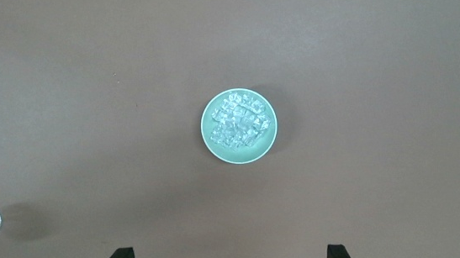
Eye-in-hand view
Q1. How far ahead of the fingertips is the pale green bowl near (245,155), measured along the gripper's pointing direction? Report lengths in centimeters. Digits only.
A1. 43.5

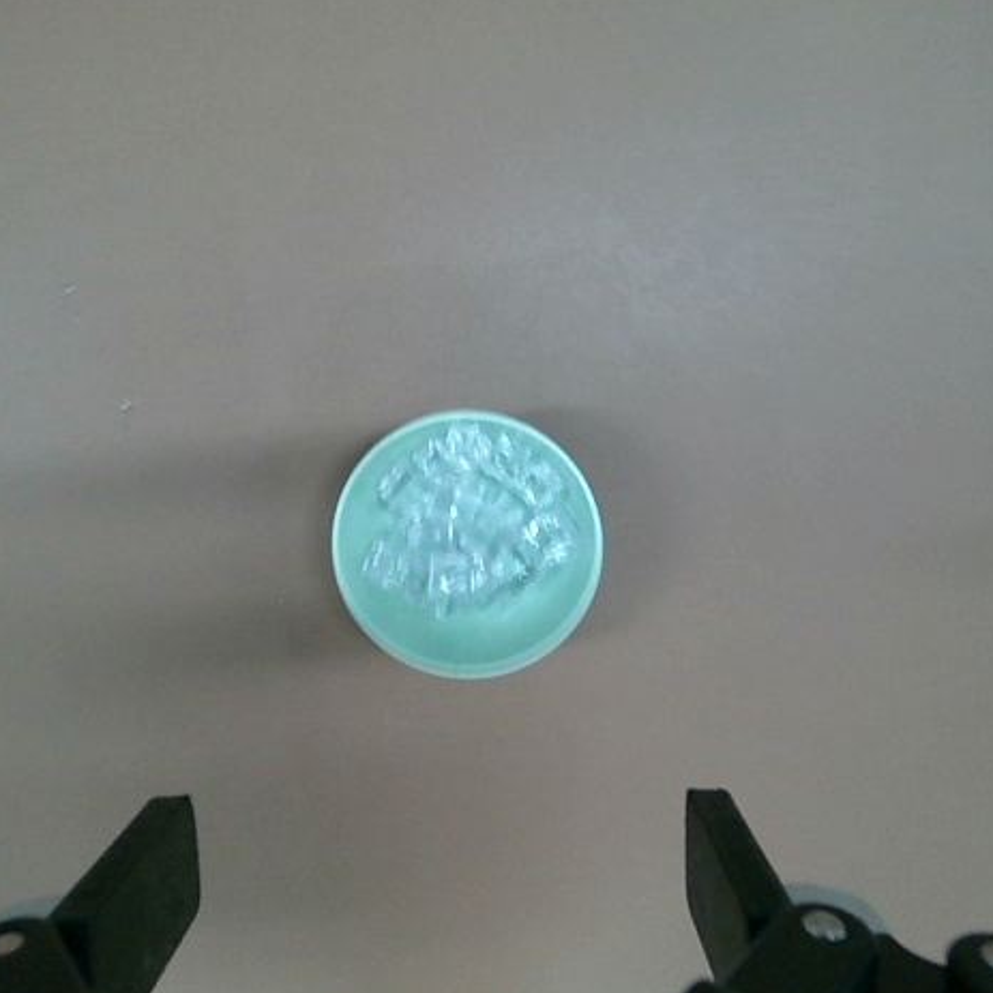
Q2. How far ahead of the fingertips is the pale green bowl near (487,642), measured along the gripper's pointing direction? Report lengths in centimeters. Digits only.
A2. 27.2

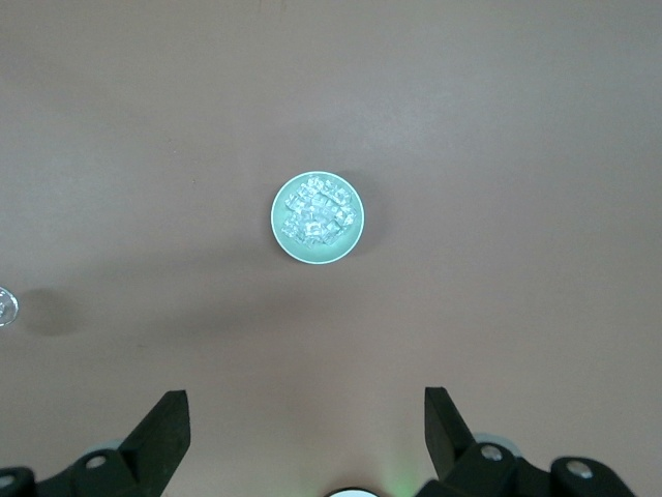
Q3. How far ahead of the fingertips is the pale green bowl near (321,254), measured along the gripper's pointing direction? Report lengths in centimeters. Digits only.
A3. 44.5

